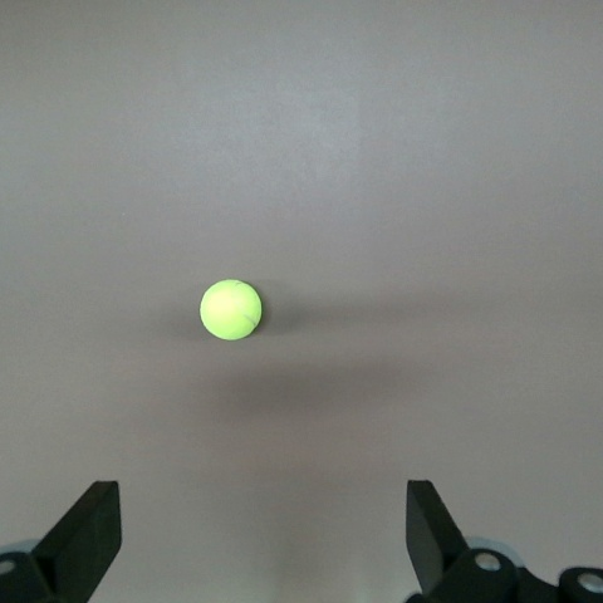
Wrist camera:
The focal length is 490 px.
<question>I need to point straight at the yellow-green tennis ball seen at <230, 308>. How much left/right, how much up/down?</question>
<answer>Left 57 millimeters, up 31 millimeters</answer>
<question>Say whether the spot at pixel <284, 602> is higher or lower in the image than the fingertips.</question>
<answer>Lower</answer>
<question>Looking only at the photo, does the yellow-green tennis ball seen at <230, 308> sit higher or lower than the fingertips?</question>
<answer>Higher</answer>
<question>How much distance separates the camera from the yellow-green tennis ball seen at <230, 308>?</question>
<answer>504 millimeters</answer>
